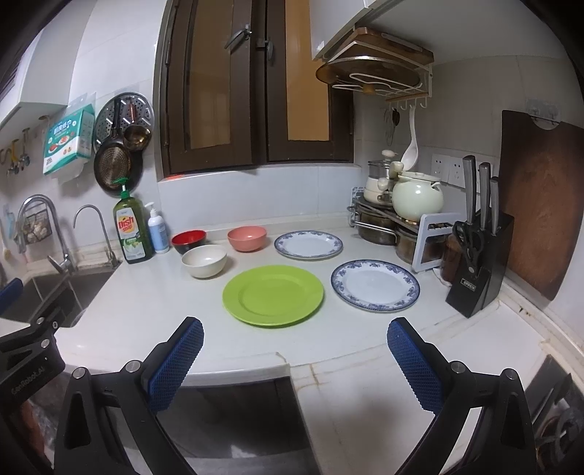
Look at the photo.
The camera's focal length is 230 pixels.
Let me check the distance from the surface at x=483, y=253 to the surface at x=300, y=108.
=> ~776 millimetres
Of the surface at x=395, y=374 and the surface at x=356, y=139, which is a longer way from the camera?
=> the surface at x=356, y=139
Depth reading at the surface at x=228, y=417?
=> ~378 millimetres
What is the distance between the surface at x=228, y=417 and the surface at x=165, y=280, measured point to point?
=> ~400 millimetres
camera distance: the surface at x=300, y=108 less than the surface at x=422, y=243? Yes or no?
=> no
